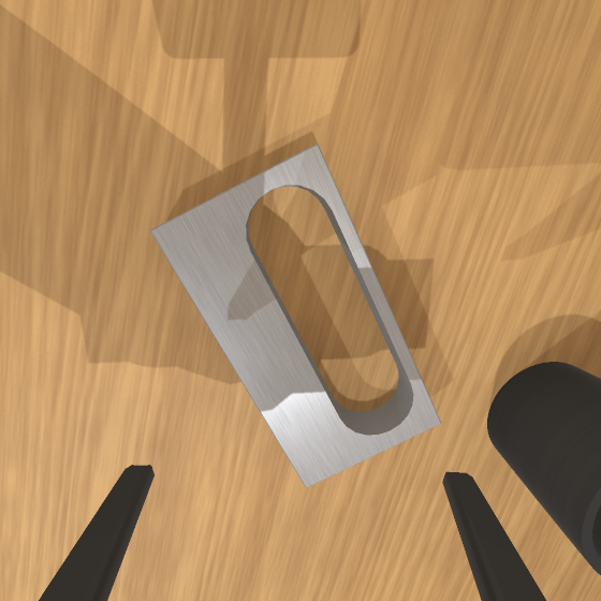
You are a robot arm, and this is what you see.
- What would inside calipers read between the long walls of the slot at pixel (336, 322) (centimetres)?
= 3.3
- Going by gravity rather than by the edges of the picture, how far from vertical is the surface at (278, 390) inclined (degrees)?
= 90
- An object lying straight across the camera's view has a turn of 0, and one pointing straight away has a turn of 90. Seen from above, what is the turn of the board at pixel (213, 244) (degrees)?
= 64
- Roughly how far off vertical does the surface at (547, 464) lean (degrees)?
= 3
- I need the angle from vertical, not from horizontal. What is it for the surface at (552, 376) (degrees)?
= 3
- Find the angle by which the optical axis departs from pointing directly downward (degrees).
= 16
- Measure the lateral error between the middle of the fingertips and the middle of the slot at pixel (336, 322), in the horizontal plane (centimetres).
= 3.3
